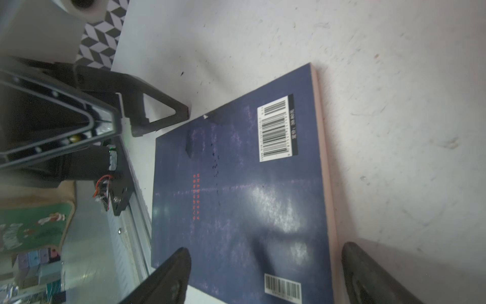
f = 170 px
the barcode label at (274, 116) L/R of the fingertips - Right
fingers to the barcode label at (274, 116) forward along the gripper's axis - 5 centimetres
the navy book at (242, 206) position wrt fingertips - 1 centimetre left, 0 centimetres up, 3 centimetres forward
